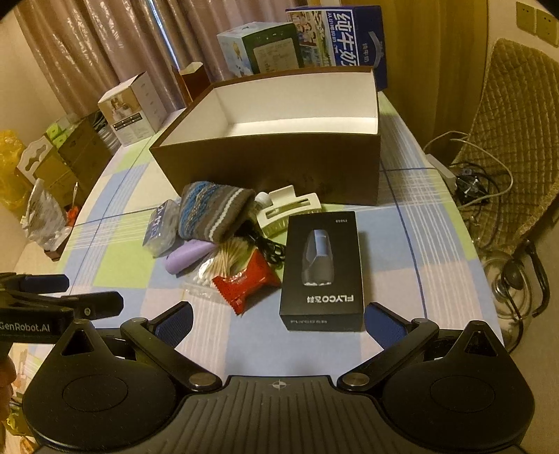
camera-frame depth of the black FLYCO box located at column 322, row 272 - 254 mm.
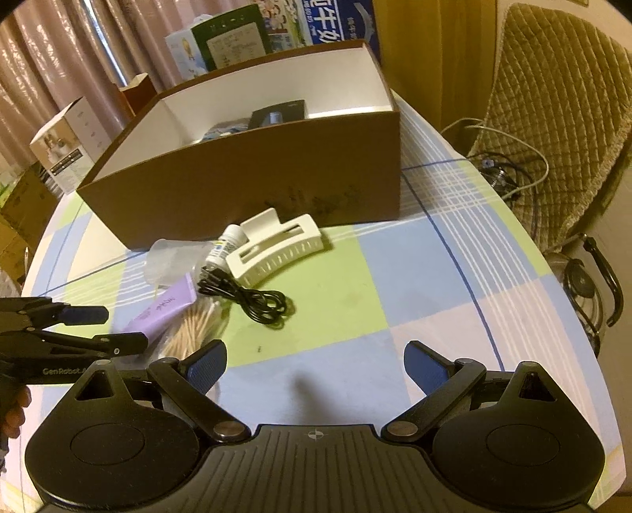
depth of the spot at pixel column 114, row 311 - 293 mm.
